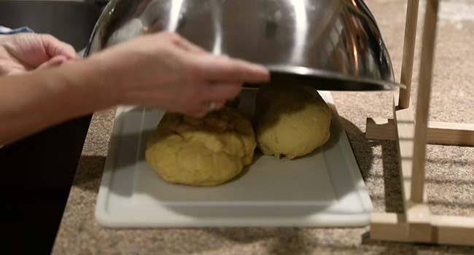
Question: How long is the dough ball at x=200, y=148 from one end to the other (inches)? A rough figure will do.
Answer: 5 inches.

